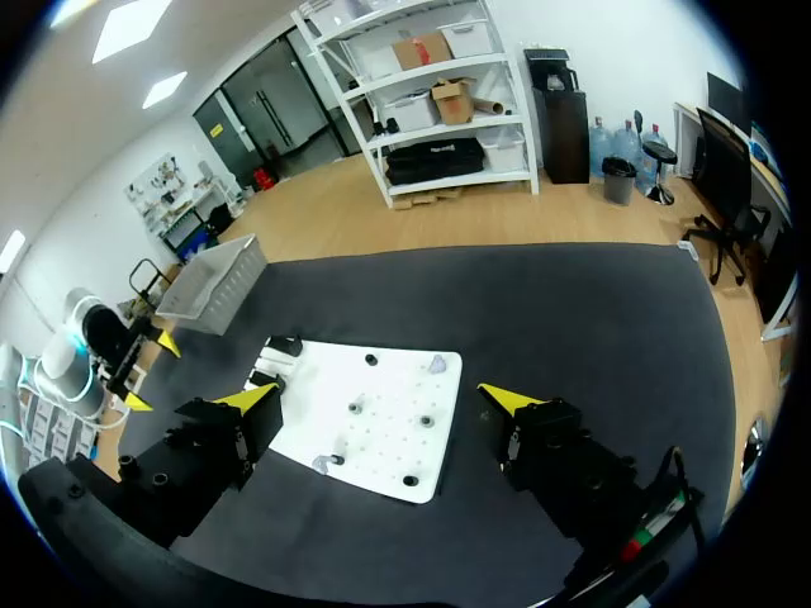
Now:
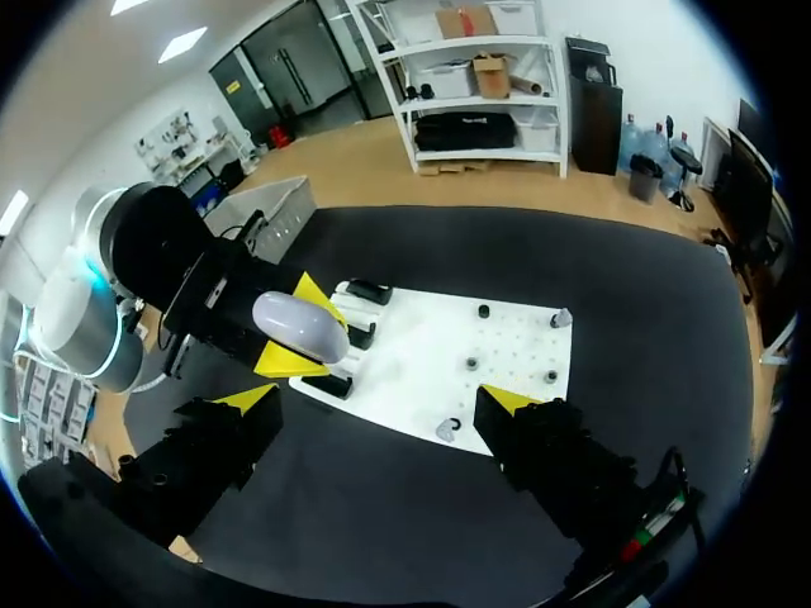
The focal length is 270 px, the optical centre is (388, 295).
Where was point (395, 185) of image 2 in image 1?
[371, 222]
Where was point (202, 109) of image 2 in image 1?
[187, 154]
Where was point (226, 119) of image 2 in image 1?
[211, 163]
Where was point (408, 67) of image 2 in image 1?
[375, 102]
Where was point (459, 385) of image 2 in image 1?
[343, 428]
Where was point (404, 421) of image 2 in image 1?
[301, 455]
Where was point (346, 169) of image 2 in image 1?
[326, 209]
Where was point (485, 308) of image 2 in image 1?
[370, 358]
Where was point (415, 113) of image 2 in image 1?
[385, 148]
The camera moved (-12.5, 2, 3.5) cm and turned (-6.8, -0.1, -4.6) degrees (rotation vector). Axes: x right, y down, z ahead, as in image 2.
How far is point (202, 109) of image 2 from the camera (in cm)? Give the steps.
Same point in image 1: (187, 154)
Lens distortion: too large to triangulate
Estimated depth: about 264.5 cm
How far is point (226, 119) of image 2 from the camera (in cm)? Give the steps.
Same point in image 1: (211, 163)
Lens distortion: too large to triangulate
Estimated depth: about 309.0 cm
